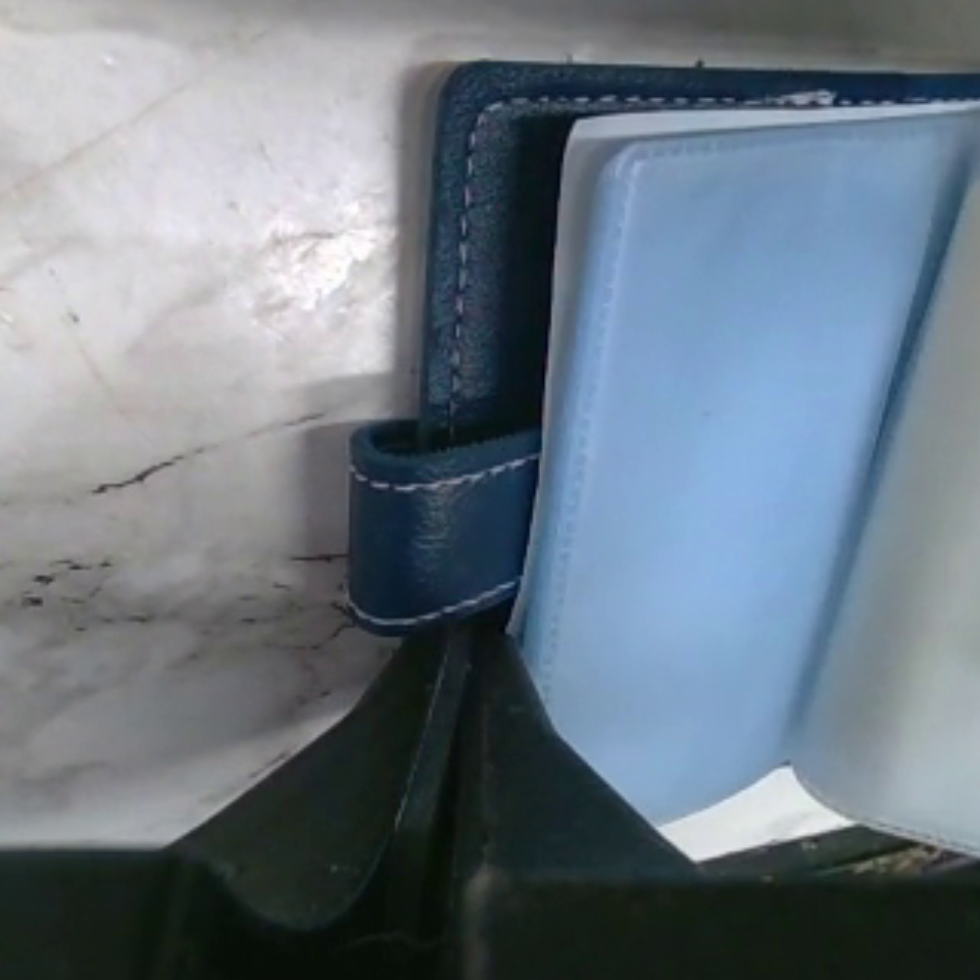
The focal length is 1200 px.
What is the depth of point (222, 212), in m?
0.119
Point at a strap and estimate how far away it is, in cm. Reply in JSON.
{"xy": [436, 512], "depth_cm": 13.0}
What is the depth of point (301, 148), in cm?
12.0
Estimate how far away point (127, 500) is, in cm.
12.8
